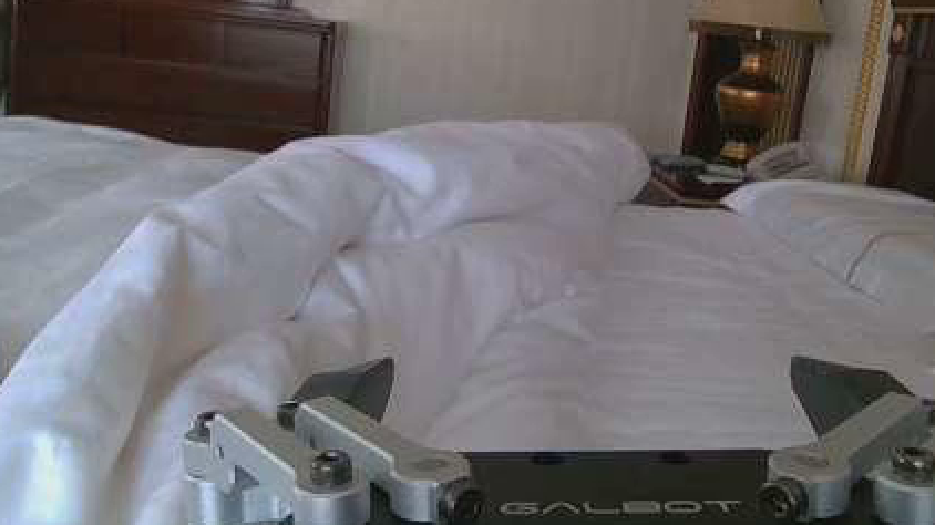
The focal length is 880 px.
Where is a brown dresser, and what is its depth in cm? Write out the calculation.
Pixel: (191, 69)
Opposite edges: (9, 46), (332, 86)
Size in pixels = √((332 − 9)² + (86 − 46)²) = 325 px
True size ≈ 114.1 cm
Depth = focal length × true size ÷ size in pixels = 880 × 114.1 ÷ 325 = 308.9 cm
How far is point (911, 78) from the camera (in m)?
2.147
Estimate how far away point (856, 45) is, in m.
2.514
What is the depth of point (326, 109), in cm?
332.8
